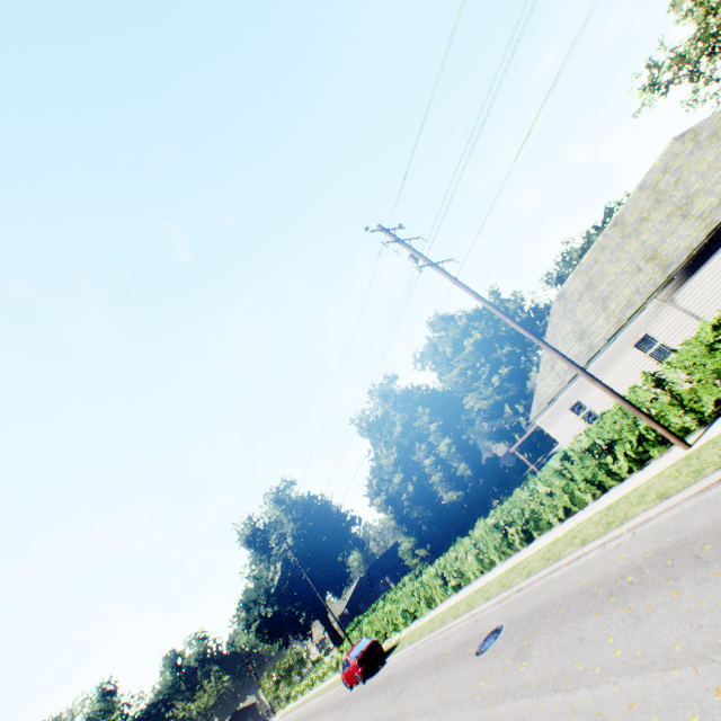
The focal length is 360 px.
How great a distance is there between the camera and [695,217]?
1552 cm

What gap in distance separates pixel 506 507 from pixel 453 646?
596 cm

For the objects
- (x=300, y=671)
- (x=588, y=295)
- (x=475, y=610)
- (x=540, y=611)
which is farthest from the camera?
(x=300, y=671)

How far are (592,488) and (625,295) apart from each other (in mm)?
11217

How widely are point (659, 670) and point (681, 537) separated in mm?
2917

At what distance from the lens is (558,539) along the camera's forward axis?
1203 centimetres

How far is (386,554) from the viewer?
51.8 metres

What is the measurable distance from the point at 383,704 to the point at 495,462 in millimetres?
39647

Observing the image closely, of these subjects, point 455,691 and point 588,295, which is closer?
point 455,691

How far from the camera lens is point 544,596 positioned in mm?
9375

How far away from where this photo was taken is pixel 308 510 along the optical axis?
2101 inches

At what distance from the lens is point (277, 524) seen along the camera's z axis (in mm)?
50688

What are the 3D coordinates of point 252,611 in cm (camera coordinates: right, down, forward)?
(-1458, 3396, 4884)

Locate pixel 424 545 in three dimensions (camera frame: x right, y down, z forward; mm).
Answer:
(7096, 20659, 40188)

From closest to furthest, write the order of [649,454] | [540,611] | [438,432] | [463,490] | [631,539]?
[631,539] → [540,611] → [649,454] → [463,490] → [438,432]

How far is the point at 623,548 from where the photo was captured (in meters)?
7.97

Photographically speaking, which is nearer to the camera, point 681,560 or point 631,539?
point 681,560

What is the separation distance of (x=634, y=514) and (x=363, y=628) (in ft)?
90.7

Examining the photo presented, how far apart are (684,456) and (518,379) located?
43384mm

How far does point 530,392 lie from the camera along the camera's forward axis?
157ft

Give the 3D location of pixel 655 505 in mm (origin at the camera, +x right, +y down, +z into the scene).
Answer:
(6601, 3244, 8078)

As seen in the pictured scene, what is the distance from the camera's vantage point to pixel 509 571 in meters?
13.7

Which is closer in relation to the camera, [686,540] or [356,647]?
[686,540]
